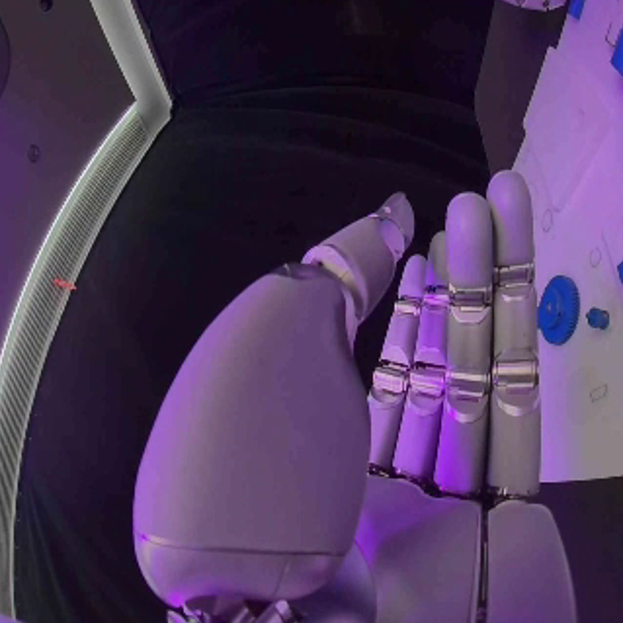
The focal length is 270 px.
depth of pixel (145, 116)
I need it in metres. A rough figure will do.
That's 1.30 metres.
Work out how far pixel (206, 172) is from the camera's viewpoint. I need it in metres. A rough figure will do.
Estimated at 1.04 metres.
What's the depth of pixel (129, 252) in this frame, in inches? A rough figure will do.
It's roughly 40 inches from the lens.
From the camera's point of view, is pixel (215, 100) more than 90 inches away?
No
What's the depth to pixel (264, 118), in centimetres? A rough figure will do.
Looks like 106 centimetres.
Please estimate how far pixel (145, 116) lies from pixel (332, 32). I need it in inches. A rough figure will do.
About 47 inches.
